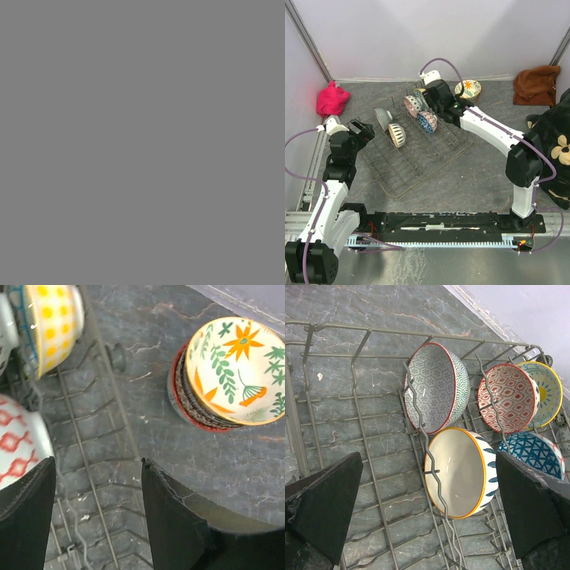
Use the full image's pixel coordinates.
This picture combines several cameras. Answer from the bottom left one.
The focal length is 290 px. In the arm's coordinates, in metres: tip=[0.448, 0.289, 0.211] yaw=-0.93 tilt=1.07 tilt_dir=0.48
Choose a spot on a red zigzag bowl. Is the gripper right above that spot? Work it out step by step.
Red zigzag bowl: pixel (3, 442)
Where the gripper would land: (54, 475)
Error right in the picture ≈ -0.052 m
Error up in the picture ≈ 0.021 m
Picture right, in the arm's axes = (cos(yaw), sin(yaw)) = (cos(-0.93), sin(-0.93)) = (0.598, -0.802)
Picture up, in the arm's axes = (-sin(yaw), cos(yaw)) = (0.802, 0.598)
Move = error right × picture right + error up × picture up = -0.052 × (0.598, -0.802) + 0.021 × (0.802, 0.598) = (-0.014, 0.054) m
New position = tip + move = (0.448, 0.289) + (-0.014, 0.054) = (0.434, 0.343) m
Length of the move = √((-0.014)² + 0.054²) = 0.056 m
Lined up (within 0.02 m)? 0.056 ≥ 0.02, so no
